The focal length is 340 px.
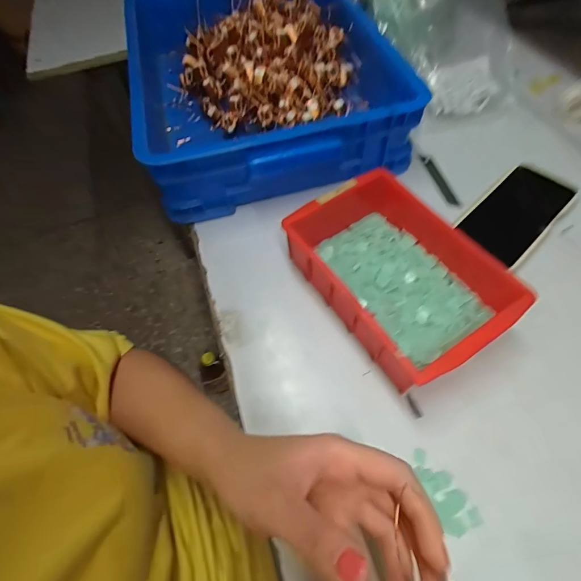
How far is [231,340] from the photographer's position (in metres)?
0.35

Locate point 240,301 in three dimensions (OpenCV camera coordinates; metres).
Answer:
(-0.055, 0.012, 0.379)

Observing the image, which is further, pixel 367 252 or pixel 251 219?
pixel 251 219

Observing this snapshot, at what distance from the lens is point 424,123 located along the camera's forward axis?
486mm

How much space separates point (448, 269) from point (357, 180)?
13.1 centimetres

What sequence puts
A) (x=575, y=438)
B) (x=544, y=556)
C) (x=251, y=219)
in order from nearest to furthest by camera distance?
(x=544, y=556), (x=575, y=438), (x=251, y=219)

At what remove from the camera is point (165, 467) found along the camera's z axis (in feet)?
1.06

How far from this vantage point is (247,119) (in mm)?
472

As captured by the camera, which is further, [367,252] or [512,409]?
[367,252]

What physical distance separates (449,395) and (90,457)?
0.949 ft

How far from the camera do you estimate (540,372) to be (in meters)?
0.32

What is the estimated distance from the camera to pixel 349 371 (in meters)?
0.33

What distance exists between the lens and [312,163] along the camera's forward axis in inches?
15.37

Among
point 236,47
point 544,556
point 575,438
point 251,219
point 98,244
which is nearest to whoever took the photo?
point 544,556

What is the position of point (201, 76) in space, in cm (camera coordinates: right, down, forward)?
(-12.7, -30.5, 49.2)

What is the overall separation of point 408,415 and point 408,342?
0.208ft

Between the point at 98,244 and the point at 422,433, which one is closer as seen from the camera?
the point at 422,433

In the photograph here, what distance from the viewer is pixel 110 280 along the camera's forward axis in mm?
1335

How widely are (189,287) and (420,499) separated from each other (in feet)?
3.67

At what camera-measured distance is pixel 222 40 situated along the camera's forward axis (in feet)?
1.54

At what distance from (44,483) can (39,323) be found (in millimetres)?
135

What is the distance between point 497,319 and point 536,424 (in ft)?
0.34

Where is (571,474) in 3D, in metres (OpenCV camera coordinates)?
(0.226, 0.148, 0.277)
